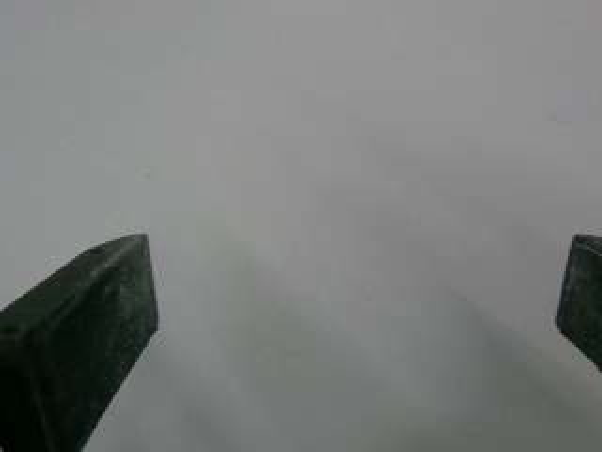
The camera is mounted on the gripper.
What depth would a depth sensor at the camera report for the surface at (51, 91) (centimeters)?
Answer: 18.0 centimeters
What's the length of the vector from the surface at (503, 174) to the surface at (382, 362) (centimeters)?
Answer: 7.7 centimeters
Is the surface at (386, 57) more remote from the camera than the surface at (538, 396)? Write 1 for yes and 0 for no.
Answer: 1
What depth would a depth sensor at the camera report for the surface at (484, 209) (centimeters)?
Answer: 13.1 centimeters
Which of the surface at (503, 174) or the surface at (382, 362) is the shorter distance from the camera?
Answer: The surface at (382, 362)
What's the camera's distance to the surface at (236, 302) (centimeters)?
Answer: 12.3 centimeters
